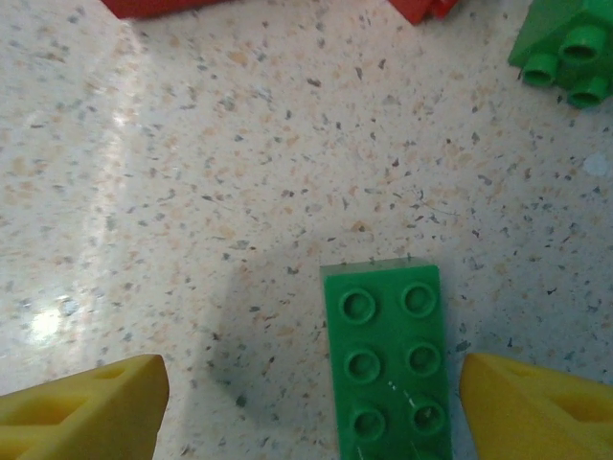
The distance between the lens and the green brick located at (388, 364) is 10.3 cm.
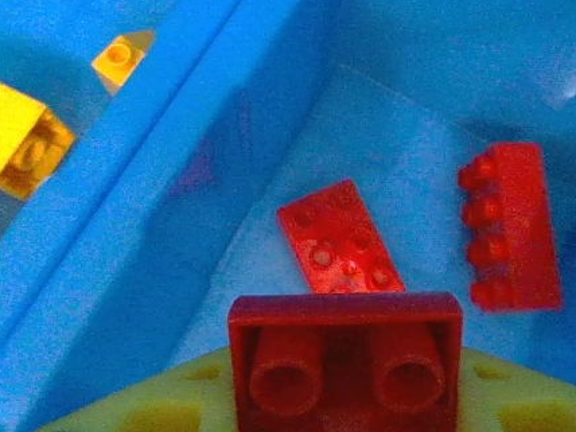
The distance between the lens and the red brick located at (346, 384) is 7.6 cm.
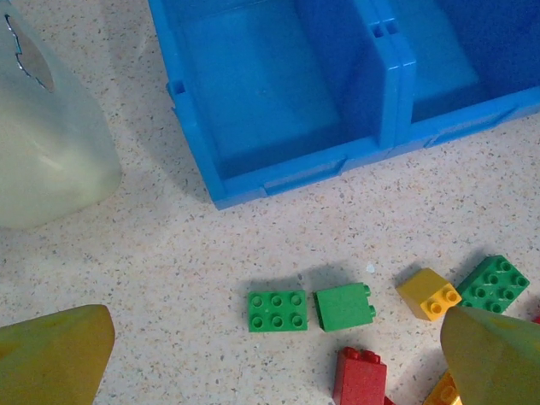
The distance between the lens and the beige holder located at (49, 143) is 21.6 cm.
